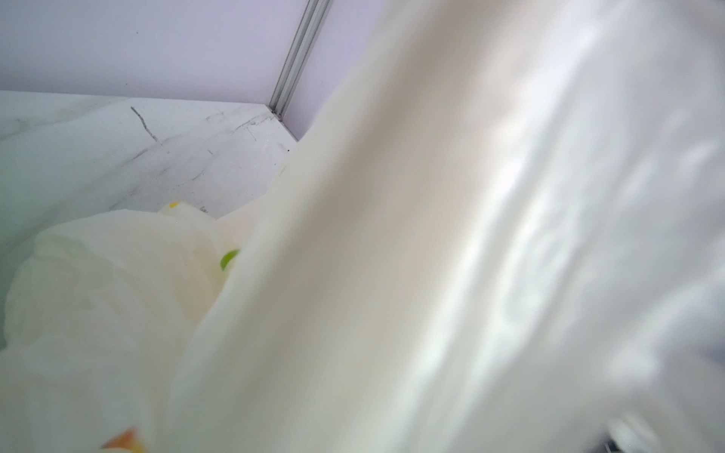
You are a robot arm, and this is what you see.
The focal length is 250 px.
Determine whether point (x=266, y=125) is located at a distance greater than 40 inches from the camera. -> Nope.
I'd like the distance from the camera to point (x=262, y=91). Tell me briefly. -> That's 24.0 inches.
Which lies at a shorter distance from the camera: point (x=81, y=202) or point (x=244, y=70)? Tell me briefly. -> Point (x=81, y=202) sits closer.
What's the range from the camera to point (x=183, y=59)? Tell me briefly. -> Close to 17.3 inches.
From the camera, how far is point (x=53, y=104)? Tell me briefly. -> 12.7 inches from the camera.
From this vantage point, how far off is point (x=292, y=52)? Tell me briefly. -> Roughly 23.0 inches from the viewpoint.
